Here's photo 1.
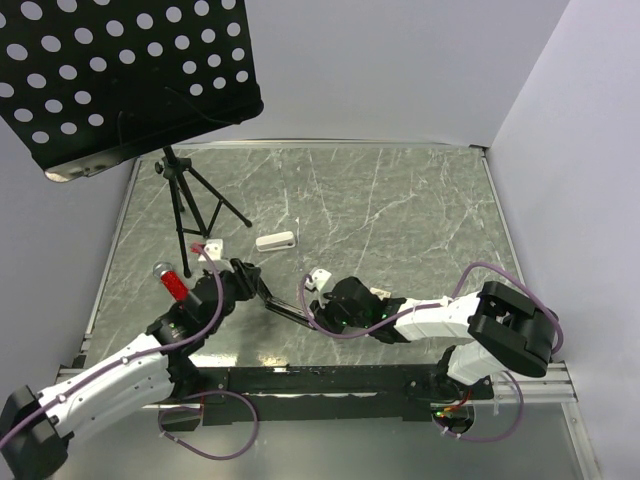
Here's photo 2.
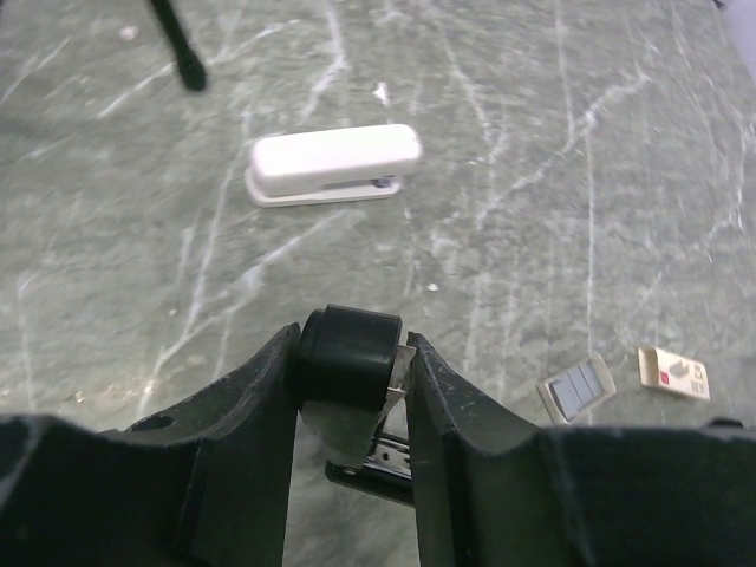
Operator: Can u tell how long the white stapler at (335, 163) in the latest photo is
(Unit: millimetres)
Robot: The object referred to as the white stapler at (335, 163) in the latest photo is roughly 109 mm long.
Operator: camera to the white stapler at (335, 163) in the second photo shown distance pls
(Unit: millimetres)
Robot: Looking through the camera, the white stapler at (335, 163) in the second photo shown is about 271 mm away.
